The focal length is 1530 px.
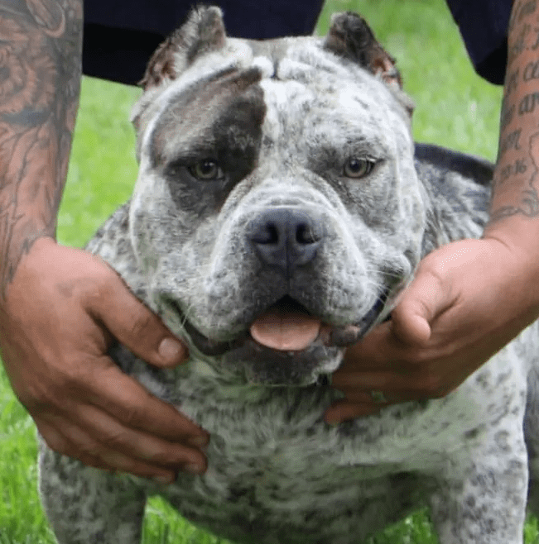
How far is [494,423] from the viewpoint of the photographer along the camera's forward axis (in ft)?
10.4

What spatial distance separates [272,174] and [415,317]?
1.39 feet

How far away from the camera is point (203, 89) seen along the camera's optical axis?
9.83ft

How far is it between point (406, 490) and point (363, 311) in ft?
2.24

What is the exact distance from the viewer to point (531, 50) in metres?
3.11

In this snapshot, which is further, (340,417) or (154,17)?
(154,17)

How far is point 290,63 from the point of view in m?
3.01

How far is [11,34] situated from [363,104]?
72cm

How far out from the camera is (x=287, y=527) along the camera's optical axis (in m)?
3.30

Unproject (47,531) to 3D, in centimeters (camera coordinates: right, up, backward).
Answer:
(-59, -69, -403)

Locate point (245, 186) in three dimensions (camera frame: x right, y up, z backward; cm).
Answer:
(-4, 16, -285)

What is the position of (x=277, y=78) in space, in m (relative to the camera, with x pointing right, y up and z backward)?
(0.02, 0.37, -2.97)

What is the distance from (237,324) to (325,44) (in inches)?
27.4

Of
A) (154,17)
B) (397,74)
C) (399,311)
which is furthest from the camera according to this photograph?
(154,17)

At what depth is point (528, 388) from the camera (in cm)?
354

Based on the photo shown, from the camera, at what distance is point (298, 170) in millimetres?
2863

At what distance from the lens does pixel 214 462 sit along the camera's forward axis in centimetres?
314

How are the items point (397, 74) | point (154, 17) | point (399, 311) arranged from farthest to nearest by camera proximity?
1. point (154, 17)
2. point (397, 74)
3. point (399, 311)

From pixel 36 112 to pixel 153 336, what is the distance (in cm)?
52

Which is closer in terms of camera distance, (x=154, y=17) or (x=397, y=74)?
(x=397, y=74)

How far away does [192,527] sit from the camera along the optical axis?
416 cm

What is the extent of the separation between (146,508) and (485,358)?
65.6 inches

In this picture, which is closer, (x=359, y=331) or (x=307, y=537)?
(x=359, y=331)
